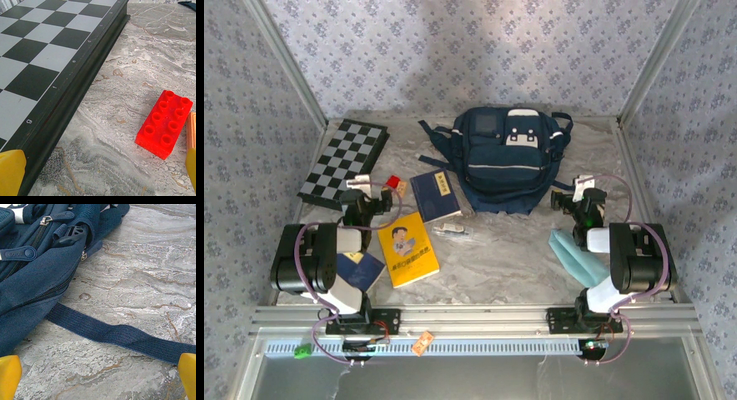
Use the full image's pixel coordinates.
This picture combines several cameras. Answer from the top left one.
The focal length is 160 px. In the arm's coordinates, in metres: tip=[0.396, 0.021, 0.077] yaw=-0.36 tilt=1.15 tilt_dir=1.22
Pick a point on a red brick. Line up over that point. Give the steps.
Red brick: at (165, 122)
Spot straight below the gripper: (105, 182)
Offset right in the image ≈ 0.056 m
Offset up in the image ≈ 0.045 m
Image right, in the arm's axes = (cos(yaw), sin(yaw)) = (cos(-0.36), sin(-0.36)) = (0.936, -0.352)
Image up, in the arm's axes = (-sin(yaw), cos(yaw)) = (0.352, 0.936)
Move = offset right · image right + offset up · image up = 0.056 · (0.936, -0.352) + 0.045 · (0.352, 0.936) = (0.068, 0.022) m
Target = tip + move = (0.396, 0.021) + (0.068, 0.022) = (0.464, 0.043) m
Distance to move = √(0.068² + 0.022²) = 0.071 m
Lined up before the move (within 0.02 m)? 0.071 ≥ 0.02, so no
